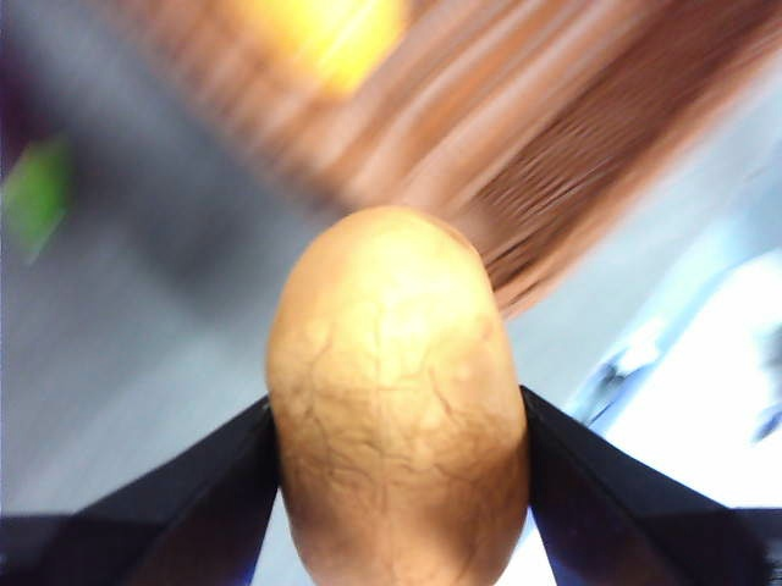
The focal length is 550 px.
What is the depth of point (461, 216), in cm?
30.6
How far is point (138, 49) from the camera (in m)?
0.309
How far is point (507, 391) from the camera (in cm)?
10.6
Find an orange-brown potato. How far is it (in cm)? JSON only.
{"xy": [397, 408], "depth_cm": 9.3}
